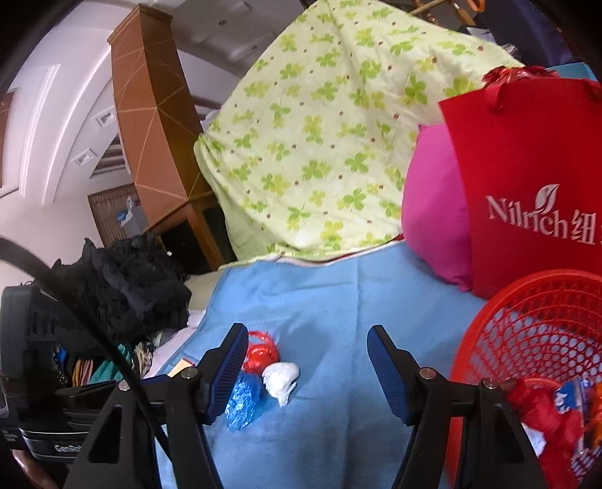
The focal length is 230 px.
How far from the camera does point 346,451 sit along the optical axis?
0.646ft

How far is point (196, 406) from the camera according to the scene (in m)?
0.062

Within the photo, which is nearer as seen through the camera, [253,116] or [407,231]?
[407,231]

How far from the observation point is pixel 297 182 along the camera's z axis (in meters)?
1.002

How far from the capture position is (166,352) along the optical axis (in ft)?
2.012

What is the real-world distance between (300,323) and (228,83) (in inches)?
152.16

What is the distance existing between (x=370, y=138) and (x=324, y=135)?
0.674 feet

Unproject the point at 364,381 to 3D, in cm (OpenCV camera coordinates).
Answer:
(8.3, 16.3, 28.7)

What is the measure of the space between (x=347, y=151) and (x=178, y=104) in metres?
1.056

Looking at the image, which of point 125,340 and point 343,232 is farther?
point 343,232

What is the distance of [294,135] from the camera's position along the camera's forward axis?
948 millimetres

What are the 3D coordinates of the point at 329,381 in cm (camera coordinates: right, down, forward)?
(3.6, 17.4, 31.4)

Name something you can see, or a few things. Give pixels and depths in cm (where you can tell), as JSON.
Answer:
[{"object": "basket", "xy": [534, 331]}, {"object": "pale green clover-print quilt", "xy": [320, 150], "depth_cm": 94.2}]

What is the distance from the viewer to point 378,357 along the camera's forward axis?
0.101 meters

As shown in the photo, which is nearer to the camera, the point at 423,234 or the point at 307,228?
the point at 423,234

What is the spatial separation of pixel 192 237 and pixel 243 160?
1.546ft

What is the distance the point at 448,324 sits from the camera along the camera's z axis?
1.021 feet

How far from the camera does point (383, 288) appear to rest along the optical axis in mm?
493
